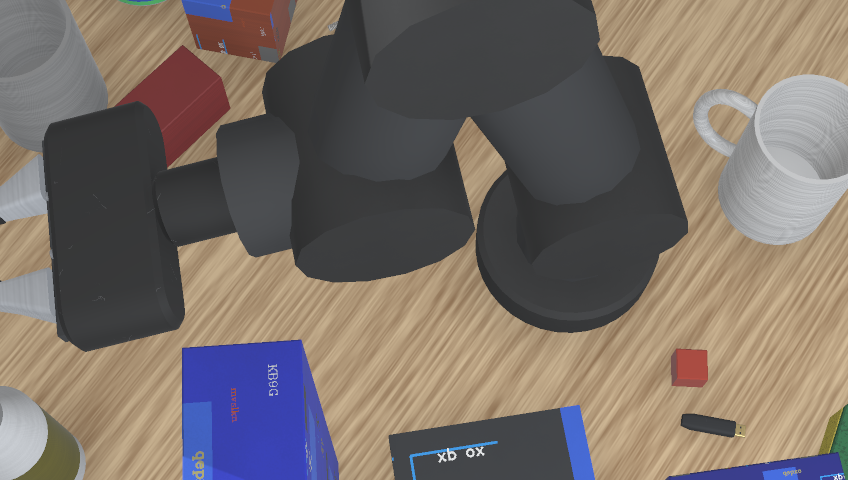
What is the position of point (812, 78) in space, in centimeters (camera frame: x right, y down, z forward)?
(24.6, -10.2, 80.5)

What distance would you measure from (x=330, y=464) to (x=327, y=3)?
374mm

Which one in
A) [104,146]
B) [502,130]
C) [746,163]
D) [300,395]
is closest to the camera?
[300,395]

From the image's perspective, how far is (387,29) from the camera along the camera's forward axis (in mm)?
465

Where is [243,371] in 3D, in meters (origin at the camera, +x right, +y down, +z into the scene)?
(-0.079, 0.058, 0.557)

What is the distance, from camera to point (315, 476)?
1.953 feet

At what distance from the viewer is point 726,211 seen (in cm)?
87.9

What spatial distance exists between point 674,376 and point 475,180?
19.3cm

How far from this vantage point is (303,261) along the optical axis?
642mm

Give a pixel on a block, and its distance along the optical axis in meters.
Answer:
(689, 368), 0.823 meters

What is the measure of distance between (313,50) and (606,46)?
35.0 cm

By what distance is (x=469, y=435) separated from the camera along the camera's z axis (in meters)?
0.805

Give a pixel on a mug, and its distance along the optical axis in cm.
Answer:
(796, 142), 88.4 cm

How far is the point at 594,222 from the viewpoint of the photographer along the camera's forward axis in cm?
69.2

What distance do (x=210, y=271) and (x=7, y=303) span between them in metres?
0.222

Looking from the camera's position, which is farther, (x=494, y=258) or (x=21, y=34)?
(x=21, y=34)

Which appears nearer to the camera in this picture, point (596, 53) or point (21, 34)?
point (596, 53)

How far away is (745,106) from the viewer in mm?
814

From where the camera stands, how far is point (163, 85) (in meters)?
0.865
